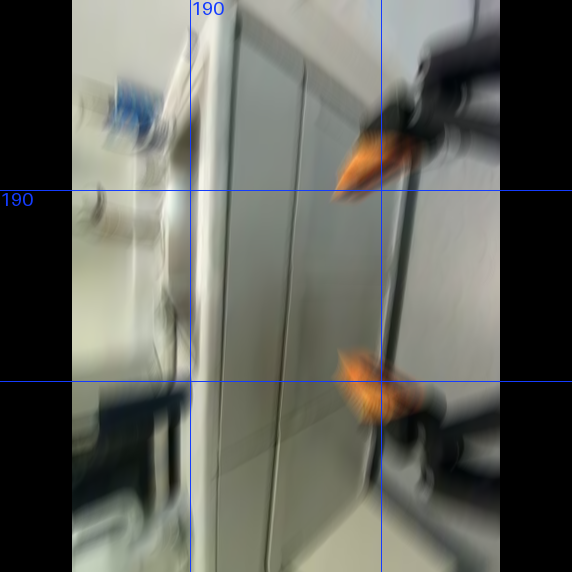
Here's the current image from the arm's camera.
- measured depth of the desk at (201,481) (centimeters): 43
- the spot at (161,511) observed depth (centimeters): 47
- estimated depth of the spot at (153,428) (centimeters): 52
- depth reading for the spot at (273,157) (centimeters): 41
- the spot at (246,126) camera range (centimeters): 38
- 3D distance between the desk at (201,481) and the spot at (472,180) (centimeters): 105
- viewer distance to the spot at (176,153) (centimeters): 62
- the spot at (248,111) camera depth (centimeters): 37
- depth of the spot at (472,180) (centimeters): 63
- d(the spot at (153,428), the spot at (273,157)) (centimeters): 69
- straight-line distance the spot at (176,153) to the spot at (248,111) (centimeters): 38
